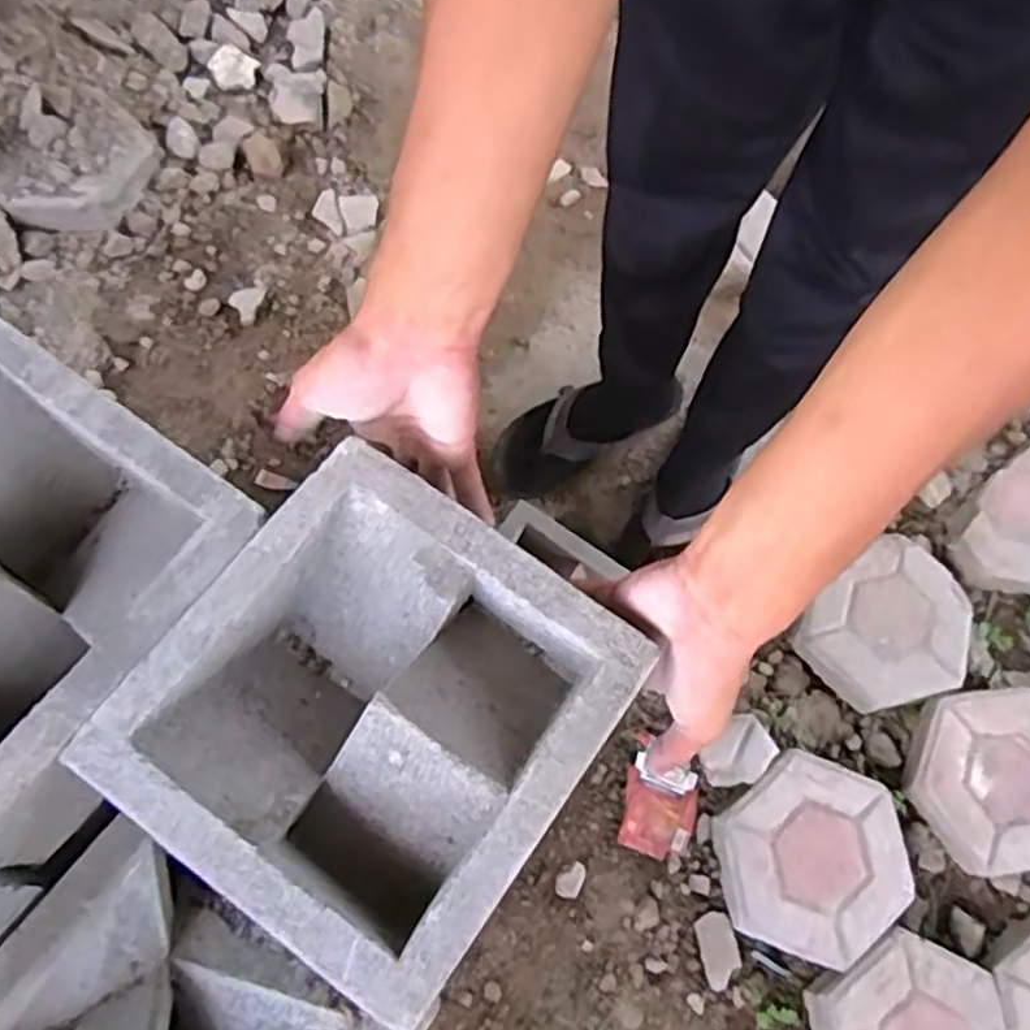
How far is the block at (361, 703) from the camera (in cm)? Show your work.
Endpoints: (504, 536), (229, 904)
Physical size ≈ 22.8 cm
Size in pixels = √((504 - 229)² + (904 - 536)²) = 459 px
Focal length ≈ 850 px
Depth = focal length · physical size / size in pixels = 850 · 22.8 / 459 = 42.2 cm
